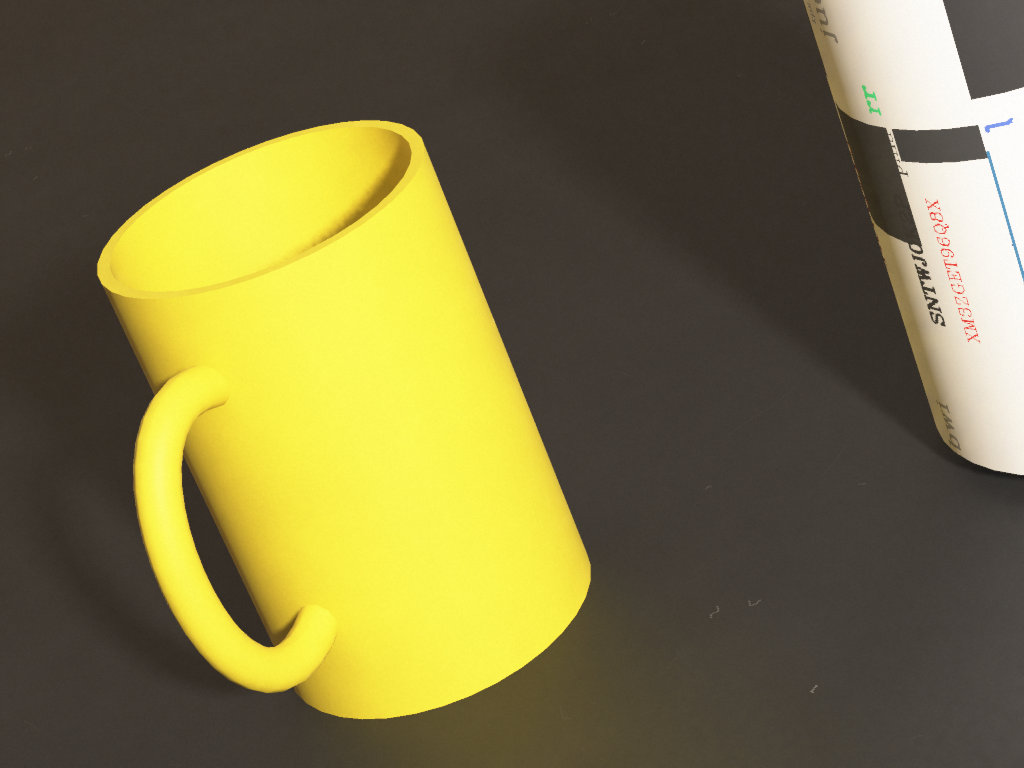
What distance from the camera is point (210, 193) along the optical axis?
596mm

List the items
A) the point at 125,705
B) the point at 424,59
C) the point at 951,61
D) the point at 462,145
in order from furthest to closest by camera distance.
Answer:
the point at 424,59 > the point at 462,145 > the point at 125,705 > the point at 951,61

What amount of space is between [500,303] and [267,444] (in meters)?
0.213

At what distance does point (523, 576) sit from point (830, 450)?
89 millimetres

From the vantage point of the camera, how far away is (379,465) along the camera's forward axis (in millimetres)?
552

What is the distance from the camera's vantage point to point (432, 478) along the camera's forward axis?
558mm

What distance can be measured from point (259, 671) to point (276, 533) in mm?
32

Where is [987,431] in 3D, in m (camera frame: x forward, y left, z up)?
(0.568, -0.106, -0.011)

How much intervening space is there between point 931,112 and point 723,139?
27.6cm

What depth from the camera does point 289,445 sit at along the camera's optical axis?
0.548m

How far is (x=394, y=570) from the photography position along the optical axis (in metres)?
0.563

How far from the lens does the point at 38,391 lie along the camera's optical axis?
2.674ft

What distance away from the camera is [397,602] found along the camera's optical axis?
0.566m

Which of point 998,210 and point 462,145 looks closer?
point 998,210

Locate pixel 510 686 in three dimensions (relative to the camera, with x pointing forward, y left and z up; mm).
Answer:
(577, 0, -68)

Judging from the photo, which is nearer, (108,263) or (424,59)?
(108,263)

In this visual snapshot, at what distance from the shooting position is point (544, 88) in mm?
892
